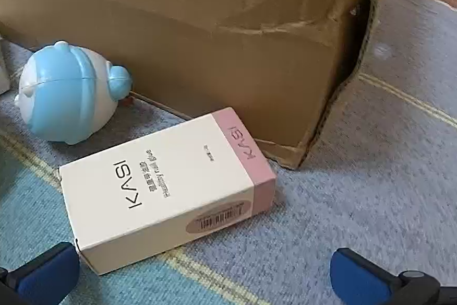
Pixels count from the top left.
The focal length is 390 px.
1. Before I do anything, I need to know how wide the KASI carton is.
0.044 m.
2. Length of the straight line joining the blue-grey checked mat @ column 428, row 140 and the KASI carton @ column 166, row 182?
0.143 m.
3. Guess the length of the KASI carton.
0.075 m.
4. checking depth order, the large cardboard box or the blue-grey checked mat nearer the camera?
The large cardboard box.
5. What's the camera depth reading for the KASI carton?
0.140 m.
